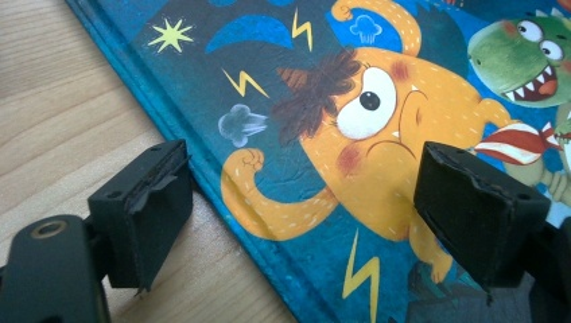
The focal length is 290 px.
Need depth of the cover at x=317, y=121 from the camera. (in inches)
4.2 in
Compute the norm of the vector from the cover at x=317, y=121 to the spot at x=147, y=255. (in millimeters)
69 mm
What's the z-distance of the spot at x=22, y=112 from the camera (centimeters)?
10.2 cm
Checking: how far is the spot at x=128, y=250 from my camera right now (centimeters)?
6.1 cm
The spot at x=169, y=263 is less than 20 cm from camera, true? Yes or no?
Yes
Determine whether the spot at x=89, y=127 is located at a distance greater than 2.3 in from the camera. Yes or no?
Yes
